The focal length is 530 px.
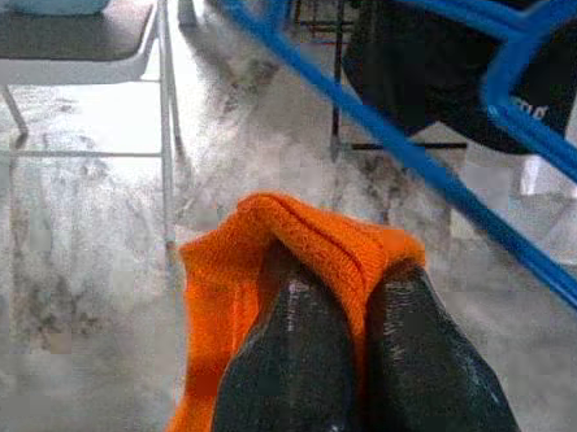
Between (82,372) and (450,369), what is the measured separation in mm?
909

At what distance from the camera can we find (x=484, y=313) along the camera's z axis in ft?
3.343

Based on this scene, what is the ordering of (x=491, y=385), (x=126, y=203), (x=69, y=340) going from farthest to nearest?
(x=126, y=203), (x=69, y=340), (x=491, y=385)

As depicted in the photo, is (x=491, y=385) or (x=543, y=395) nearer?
(x=491, y=385)

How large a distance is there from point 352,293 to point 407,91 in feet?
2.889

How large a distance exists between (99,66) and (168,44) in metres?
0.203

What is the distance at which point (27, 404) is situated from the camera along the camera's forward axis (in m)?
0.820

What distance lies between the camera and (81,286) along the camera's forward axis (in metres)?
0.981

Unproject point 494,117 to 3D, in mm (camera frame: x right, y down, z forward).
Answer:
(68, -32, 172)

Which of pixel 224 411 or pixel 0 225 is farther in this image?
pixel 0 225

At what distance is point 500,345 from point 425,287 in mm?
999

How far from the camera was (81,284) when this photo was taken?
983 mm

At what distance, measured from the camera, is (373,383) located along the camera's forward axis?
0.064 metres

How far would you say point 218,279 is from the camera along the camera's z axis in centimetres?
10.8

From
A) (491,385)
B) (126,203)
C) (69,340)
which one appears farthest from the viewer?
(126,203)

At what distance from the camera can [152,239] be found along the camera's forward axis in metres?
1.083

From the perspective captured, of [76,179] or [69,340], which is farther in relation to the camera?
[76,179]

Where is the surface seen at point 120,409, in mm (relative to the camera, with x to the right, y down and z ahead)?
(-266, 306, 825)

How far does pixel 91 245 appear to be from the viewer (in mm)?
1054

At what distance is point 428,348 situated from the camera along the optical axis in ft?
0.206

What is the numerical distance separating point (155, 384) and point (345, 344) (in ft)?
2.831

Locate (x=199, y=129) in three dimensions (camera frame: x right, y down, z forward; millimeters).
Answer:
(-231, -224, 1378)

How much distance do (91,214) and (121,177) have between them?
0.439 feet
